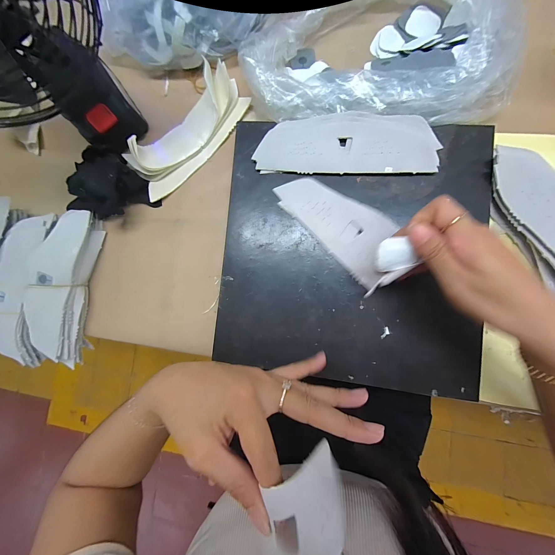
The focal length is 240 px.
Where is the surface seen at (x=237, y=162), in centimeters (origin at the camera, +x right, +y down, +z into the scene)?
(-5.1, -14.8, 30.7)

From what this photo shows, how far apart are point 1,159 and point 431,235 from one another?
0.625 meters

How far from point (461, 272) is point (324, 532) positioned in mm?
198

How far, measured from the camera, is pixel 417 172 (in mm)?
271

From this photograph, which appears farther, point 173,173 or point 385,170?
point 173,173

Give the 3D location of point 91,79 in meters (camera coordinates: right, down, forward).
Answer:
(-0.215, -0.229, 0.277)

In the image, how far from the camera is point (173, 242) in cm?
33.4

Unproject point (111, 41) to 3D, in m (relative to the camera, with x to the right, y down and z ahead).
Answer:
(-0.230, -0.328, 0.333)

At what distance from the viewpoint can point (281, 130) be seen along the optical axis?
29.1 cm

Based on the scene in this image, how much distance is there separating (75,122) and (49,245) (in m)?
0.160

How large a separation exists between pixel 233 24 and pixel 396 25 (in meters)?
0.209

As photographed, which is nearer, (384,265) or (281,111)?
(384,265)

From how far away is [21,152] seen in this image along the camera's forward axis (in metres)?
0.410

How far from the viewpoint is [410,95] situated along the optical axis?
0.858 ft

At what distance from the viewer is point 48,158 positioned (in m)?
0.388

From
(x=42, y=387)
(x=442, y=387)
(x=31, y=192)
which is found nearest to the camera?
(x=442, y=387)

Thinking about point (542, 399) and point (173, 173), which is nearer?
point (542, 399)

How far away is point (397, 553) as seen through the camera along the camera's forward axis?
0.572 feet

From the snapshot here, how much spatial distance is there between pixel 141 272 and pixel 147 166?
14.4cm

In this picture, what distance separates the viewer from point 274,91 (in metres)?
0.284

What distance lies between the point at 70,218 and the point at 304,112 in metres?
0.339

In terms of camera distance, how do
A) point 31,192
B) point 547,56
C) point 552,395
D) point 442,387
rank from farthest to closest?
1. point 31,192
2. point 547,56
3. point 442,387
4. point 552,395

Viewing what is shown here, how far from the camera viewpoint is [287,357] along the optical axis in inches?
11.20
